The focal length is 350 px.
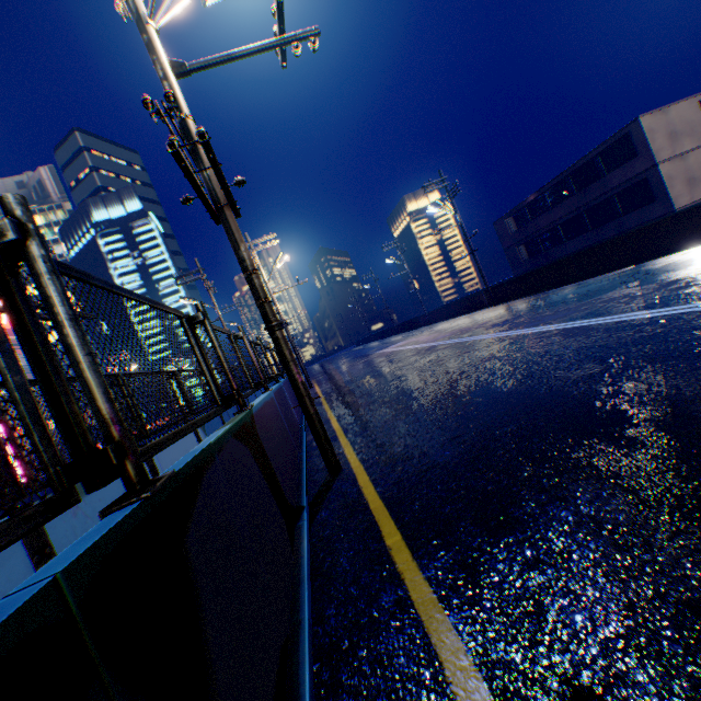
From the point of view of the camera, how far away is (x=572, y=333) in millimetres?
7137

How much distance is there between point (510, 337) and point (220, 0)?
9.29 m

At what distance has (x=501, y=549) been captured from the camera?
7.37 feet

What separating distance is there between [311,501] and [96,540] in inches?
138

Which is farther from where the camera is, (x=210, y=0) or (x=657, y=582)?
(x=210, y=0)

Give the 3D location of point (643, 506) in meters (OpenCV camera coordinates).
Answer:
(1.76, 0.94, 2.11)

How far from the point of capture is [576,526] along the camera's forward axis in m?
2.17

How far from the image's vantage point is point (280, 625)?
2.12 metres

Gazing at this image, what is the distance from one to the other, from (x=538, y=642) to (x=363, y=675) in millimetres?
883

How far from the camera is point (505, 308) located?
19156mm

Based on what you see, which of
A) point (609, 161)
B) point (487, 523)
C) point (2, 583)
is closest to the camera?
point (487, 523)

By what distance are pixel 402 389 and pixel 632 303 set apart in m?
5.28

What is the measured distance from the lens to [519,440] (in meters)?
3.57

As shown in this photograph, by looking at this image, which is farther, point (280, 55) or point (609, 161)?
point (609, 161)

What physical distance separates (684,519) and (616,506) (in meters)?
0.33

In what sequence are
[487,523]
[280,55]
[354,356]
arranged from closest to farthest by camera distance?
[487,523], [280,55], [354,356]

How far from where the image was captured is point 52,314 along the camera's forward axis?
4.52 ft

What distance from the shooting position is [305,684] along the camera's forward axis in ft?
5.92

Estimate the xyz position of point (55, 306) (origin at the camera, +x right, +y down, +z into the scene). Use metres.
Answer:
(-1.16, -0.17, 1.38)

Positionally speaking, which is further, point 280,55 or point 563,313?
point 563,313

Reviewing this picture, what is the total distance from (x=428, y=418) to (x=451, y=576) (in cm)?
341

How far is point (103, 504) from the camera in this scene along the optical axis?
4367 mm

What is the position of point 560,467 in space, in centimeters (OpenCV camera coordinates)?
(170, 95, 285)
